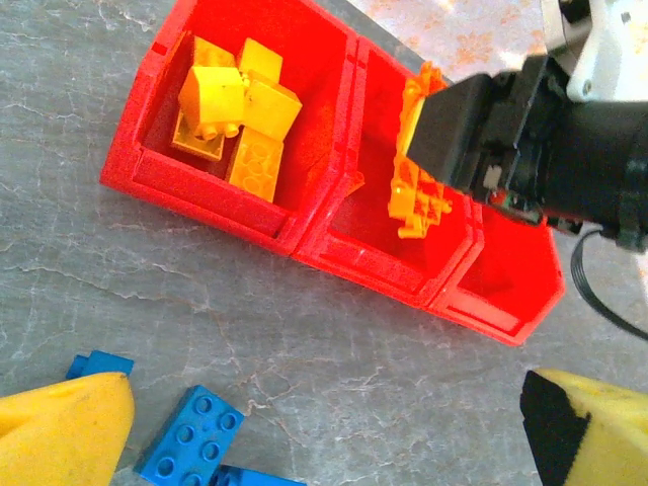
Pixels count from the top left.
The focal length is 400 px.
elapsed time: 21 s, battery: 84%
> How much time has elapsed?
The elapsed time is 21 seconds.
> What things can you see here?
Red bins, toy bricks, yellow gripper fingers, black mechanical part, cable, grey surface
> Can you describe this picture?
A wrist camera looks down on a grey surface with joined red bins, some holding yellow or orange pieces, while blue bricks lie nearby and a black mechanical part reaches in from the right.
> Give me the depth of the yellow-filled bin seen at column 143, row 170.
About 21.5 cm
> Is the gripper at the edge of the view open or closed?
The gripper is open.
